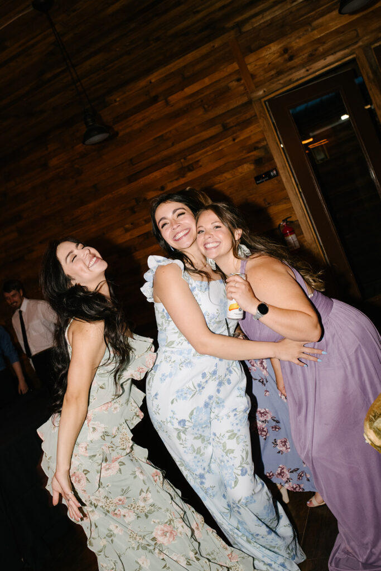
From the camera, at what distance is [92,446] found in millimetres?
1639

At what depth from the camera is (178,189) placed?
4.63 m

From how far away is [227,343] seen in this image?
5.47 feet

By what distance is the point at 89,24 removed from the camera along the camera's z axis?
148 inches

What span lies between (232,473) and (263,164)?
3.44 m

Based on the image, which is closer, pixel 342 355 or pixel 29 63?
pixel 342 355

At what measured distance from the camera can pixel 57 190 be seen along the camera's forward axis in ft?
17.3

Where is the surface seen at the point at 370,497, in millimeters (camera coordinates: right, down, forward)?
(736, 868, 1550)

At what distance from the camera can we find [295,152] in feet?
13.9

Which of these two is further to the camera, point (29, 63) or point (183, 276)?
point (29, 63)

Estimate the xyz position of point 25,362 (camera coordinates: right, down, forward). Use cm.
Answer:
(-245, 115, 563)

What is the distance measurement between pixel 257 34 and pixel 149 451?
4.39 meters

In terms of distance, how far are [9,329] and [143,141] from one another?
3.46 meters

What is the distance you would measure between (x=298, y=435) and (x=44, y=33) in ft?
13.8

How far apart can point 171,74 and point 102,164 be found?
139 cm

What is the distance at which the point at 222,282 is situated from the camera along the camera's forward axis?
1.93 meters

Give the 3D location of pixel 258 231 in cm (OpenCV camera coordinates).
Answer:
(77, -61, 430)

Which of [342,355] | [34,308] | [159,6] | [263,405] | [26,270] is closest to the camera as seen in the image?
[342,355]

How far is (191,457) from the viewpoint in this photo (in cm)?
173

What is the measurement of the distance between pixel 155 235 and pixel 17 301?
3037 millimetres

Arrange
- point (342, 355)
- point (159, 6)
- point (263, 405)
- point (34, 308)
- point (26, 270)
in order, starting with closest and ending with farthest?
point (342, 355)
point (263, 405)
point (159, 6)
point (34, 308)
point (26, 270)

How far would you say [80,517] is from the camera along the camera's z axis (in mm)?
1585

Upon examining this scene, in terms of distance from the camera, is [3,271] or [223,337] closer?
[223,337]
